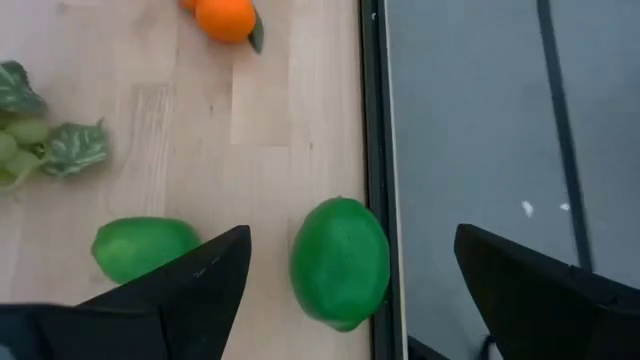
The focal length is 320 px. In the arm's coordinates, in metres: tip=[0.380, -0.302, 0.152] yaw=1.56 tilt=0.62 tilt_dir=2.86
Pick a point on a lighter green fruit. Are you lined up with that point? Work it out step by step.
Lighter green fruit: pixel (146, 248)
Spot straight below the gripper: (305, 248)
Offset right in the picture ≈ -0.099 m
Offset up in the picture ≈ -0.001 m
Picture right, in the arm's axes = (cos(yaw), sin(yaw)) = (cos(1.56), sin(1.56)) = (0.011, 1.000)
Picture up, in the arm's axes = (-sin(yaw), cos(yaw)) = (-1.000, 0.011)
Move = offset right × picture right + offset up × picture up = -0.099 × (0.011, 1.000) + (-0.001) × (-1.000, 0.011) = (0.000, -0.099) m
New position = tip + move = (0.380, -0.302) + (0.000, -0.099) = (0.380, -0.401) m
Distance to move = √(0.000² + (-0.099)²) = 0.099 m
Lined up (within 0.02 m)? 0.099 ≥ 0.02, so no
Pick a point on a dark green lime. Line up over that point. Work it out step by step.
Dark green lime: pixel (340, 262)
Spot straight below the gripper: (305, 248)
Offset right in the picture ≈ 0.021 m
Offset up in the picture ≈ -0.009 m
Picture right, in the arm's axes = (cos(yaw), sin(yaw)) = (cos(1.56), sin(1.56)) = (0.011, 1.000)
Picture up, in the arm's axes = (-sin(yaw), cos(yaw)) = (-1.000, 0.011)
Move = offset right × picture right + offset up × picture up = 0.021 × (0.011, 1.000) + (-0.009) × (-1.000, 0.011) = (0.009, 0.021) m
New position = tip + move = (0.380, -0.302) + (0.009, 0.021) = (0.389, -0.281) m
Distance to move = √(0.009² + 0.021²) = 0.023 m
Already lined up (within 0.02 m)? 0.023 ≥ 0.02, so no
